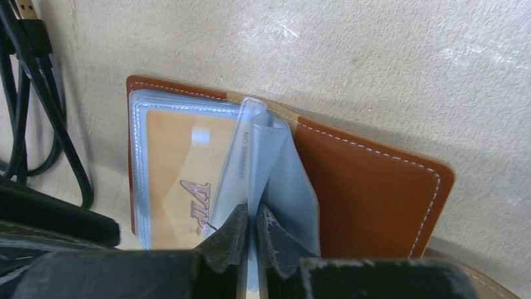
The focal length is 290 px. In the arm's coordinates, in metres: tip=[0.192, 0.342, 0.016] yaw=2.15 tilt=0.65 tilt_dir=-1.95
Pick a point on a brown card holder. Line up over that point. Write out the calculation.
Brown card holder: at (382, 186)
Going straight down, the gripper lands at: (258, 207)
Offset right in the picture ≈ 0.058 m
Offset up in the picture ≈ 0.025 m
Picture right, in the arm's axes = (cos(yaw), sin(yaw)) = (cos(2.15), sin(2.15)) = (-0.547, 0.837)
Picture up, in the arm's axes = (-sin(yaw), cos(yaw)) = (-0.837, -0.547)
Move = offset right * picture right + offset up * picture up = 0.058 * (-0.547, 0.837) + 0.025 * (-0.837, -0.547) = (-0.053, 0.035) m
Target = tip + move = (0.192, 0.342) + (-0.053, 0.035) = (0.139, 0.377) m
Distance to move = sqrt((-0.053)^2 + 0.035^2) = 0.064 m
Lined up before moving (within 0.02 m)? 0.064 >= 0.02, so no
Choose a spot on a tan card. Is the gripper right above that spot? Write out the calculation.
Tan card: at (190, 138)
Going straight down, the gripper lands at: (258, 207)
Offset right in the picture ≈ -0.030 m
Offset up in the picture ≈ 0.039 m
Picture right, in the arm's axes = (cos(yaw), sin(yaw)) = (cos(2.15), sin(2.15)) = (-0.547, 0.837)
Picture up, in the arm's axes = (-sin(yaw), cos(yaw)) = (-0.837, -0.547)
Move = offset right * picture right + offset up * picture up = -0.030 * (-0.547, 0.837) + 0.039 * (-0.837, -0.547) = (-0.016, -0.046) m
Target = tip + move = (0.192, 0.342) + (-0.016, -0.046) = (0.176, 0.296) m
Distance to move = sqrt((-0.016)^2 + (-0.046)^2) = 0.049 m
Lined up (within 0.02 m)? 0.049 >= 0.02, so no
